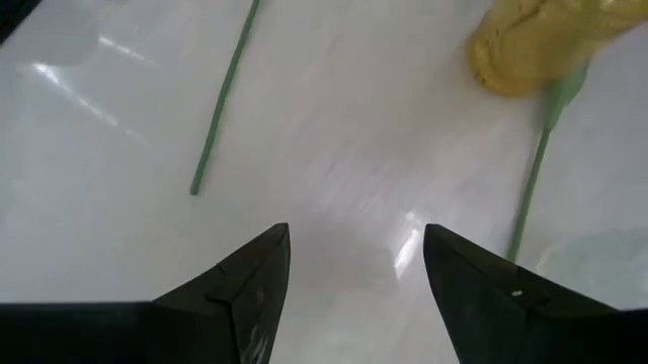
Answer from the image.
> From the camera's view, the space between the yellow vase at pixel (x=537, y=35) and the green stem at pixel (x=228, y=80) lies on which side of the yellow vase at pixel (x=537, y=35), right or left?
left
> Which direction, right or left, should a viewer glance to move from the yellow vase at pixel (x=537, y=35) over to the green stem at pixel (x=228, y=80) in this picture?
left
